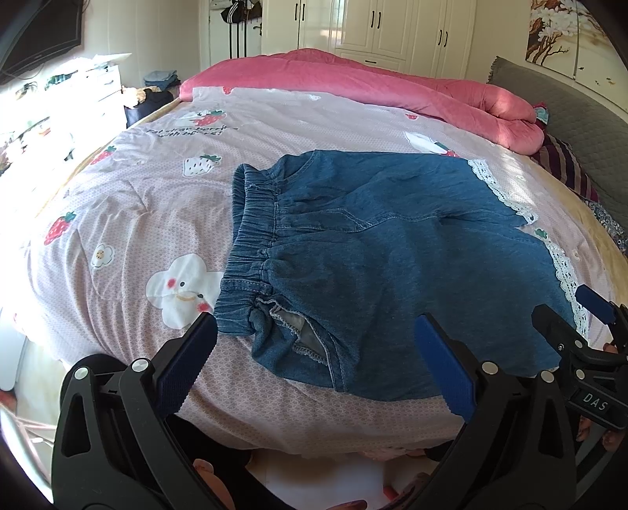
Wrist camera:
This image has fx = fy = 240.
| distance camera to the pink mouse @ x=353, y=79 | Not in this picture. |
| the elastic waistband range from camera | 0.20 m. |
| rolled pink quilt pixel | x=393, y=90 |
